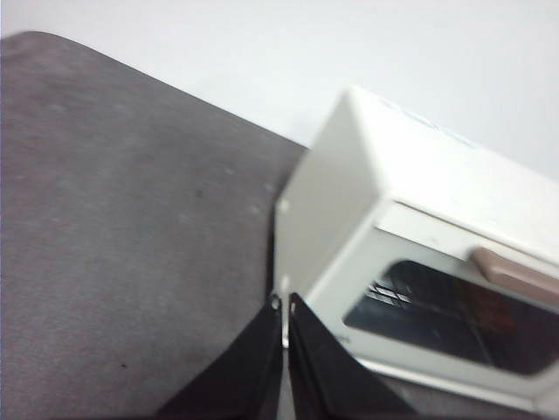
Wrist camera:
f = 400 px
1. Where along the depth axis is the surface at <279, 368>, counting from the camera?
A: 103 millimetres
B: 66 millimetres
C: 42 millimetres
A
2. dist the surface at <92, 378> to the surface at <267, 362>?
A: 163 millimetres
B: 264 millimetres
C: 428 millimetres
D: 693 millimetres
B
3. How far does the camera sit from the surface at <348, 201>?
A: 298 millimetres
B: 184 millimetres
A
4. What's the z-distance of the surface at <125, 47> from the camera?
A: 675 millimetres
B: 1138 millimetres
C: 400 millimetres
A
